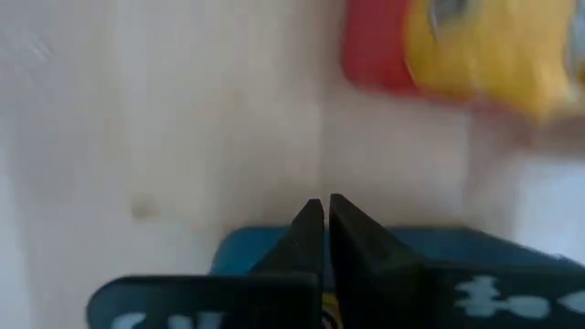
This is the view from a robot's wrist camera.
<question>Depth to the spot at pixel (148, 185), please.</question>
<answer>Relative to the camera, the spot at pixel (148, 185) sits at a depth of 0.133 m.</answer>
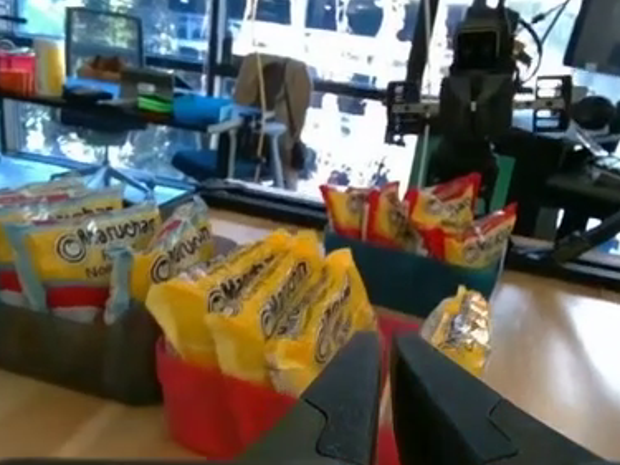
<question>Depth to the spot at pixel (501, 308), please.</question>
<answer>Relative to the camera, the spot at pixel (501, 308) sits at a depth of 0.595 m.</answer>
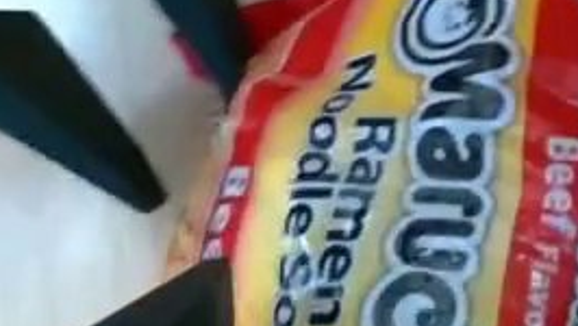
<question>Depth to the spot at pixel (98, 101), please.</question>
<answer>Relative to the camera, the spot at pixel (98, 101) sits at a depth of 0.186 m.</answer>
